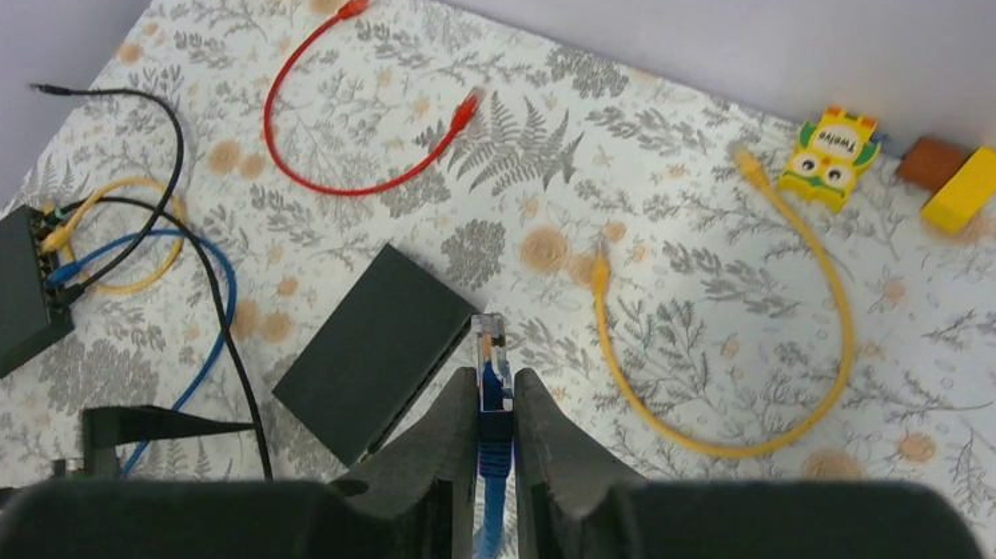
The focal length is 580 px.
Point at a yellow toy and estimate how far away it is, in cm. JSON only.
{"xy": [837, 150], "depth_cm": 41.6}
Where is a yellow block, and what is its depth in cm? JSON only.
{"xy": [963, 195], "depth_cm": 38.0}
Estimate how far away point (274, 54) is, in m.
0.614
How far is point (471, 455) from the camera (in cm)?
11.5
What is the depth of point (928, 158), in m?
0.392
